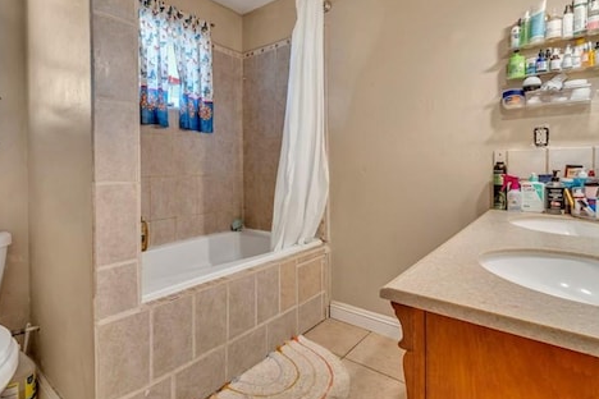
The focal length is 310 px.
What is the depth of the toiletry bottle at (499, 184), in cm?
157.9
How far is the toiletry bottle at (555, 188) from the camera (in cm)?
140.6
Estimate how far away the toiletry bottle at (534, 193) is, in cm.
145.9
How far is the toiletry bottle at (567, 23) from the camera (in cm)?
141.1
